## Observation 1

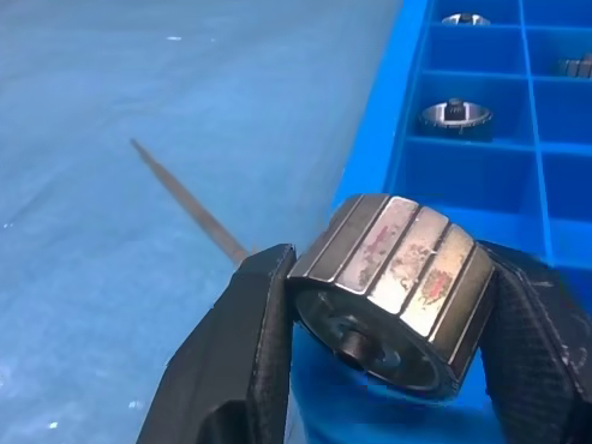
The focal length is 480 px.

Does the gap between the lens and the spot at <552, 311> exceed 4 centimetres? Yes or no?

yes

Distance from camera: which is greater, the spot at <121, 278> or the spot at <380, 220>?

the spot at <121, 278>

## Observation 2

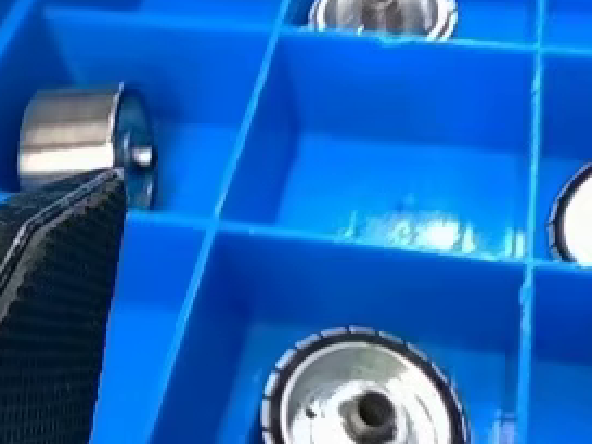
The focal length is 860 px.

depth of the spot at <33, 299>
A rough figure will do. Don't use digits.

seven centimetres

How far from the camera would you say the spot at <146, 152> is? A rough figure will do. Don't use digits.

nineteen centimetres

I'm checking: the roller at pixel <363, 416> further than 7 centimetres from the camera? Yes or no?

yes

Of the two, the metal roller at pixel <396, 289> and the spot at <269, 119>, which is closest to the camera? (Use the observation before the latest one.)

the metal roller at pixel <396, 289>

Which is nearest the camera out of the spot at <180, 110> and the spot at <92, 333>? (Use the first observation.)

the spot at <92, 333>

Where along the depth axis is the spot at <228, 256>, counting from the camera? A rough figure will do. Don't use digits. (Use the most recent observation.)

sixteen centimetres

